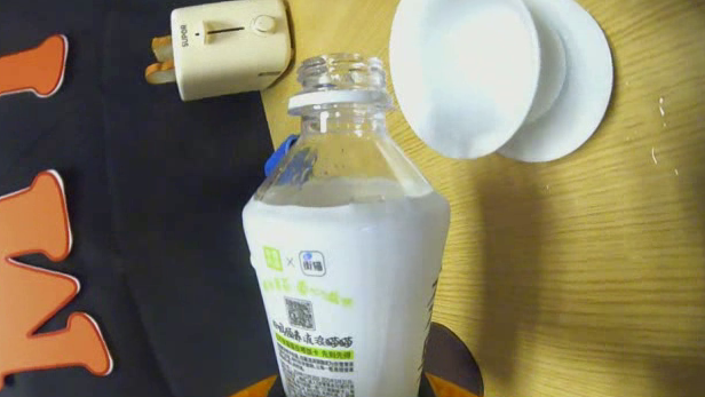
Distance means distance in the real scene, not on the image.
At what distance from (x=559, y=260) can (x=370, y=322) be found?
0.350ft

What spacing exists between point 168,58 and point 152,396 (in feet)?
1.94

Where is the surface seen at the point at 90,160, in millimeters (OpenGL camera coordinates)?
(-400, 76, -457)

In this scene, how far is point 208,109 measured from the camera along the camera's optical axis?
55.6 centimetres

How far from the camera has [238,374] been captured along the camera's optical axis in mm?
522

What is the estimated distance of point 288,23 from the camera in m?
0.42

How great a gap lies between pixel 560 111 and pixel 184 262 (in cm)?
56.2

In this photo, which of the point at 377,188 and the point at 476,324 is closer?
the point at 377,188

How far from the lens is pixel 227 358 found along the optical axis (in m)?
0.52

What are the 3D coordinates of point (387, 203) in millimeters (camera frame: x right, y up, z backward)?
(8, -1, -84)

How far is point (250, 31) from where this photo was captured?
1.274 feet

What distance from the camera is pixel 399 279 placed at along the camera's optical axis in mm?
85

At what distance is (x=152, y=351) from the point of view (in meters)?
0.48

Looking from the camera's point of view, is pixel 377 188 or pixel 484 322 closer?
pixel 377 188

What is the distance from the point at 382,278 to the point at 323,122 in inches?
1.98

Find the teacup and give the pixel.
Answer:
(464, 58)

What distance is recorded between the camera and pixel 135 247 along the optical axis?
1.648ft

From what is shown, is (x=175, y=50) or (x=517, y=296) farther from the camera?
(x=175, y=50)
